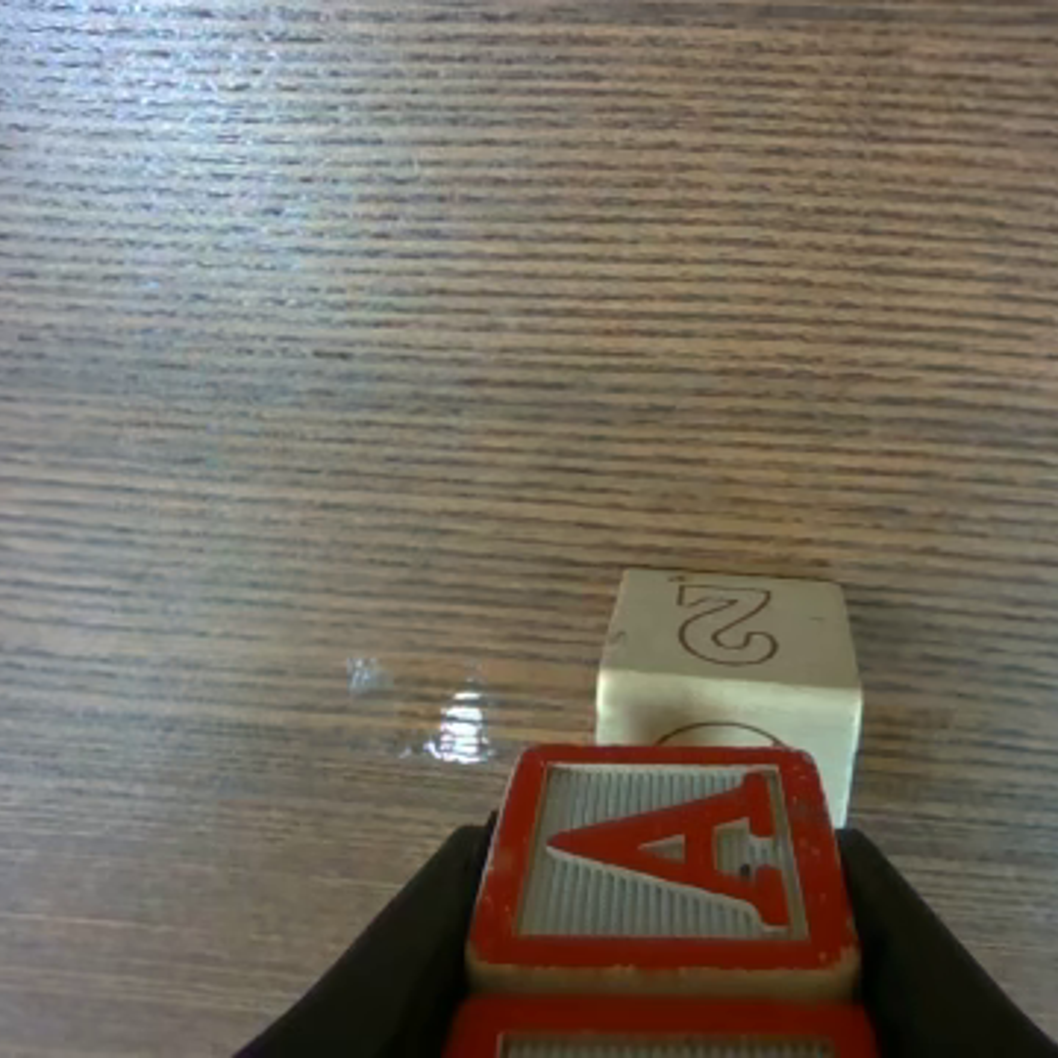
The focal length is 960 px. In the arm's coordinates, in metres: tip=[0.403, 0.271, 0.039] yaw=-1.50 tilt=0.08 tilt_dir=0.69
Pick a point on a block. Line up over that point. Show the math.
Block: at (730, 665)
Going straight down, the gripper lands at: (683, 648)
Gap right in the picture ≈ 0.007 m
Gap up in the picture ≈ 0.011 m
Picture right, in the arm's axes = (cos(yaw), sin(yaw)) = (cos(-1.50), sin(-1.50)) = (0.071, -0.997)
Picture up, in the arm's axes = (-sin(yaw), cos(yaw)) = (0.997, 0.071)
Move = gap right · picture right + gap up · picture up = 0.007 · (0.071, -0.997) + 0.011 · (0.997, 0.071) = (0.011, -0.006) m
Target = tip + move = (0.403, 0.271) + (0.011, -0.006) = (0.414, 0.265) m
Length of the move = √(0.011² + (-0.006)²) = 0.013 m
Lined up to begin with (within 0.02 m)? 0.013 < 0.02, so yes
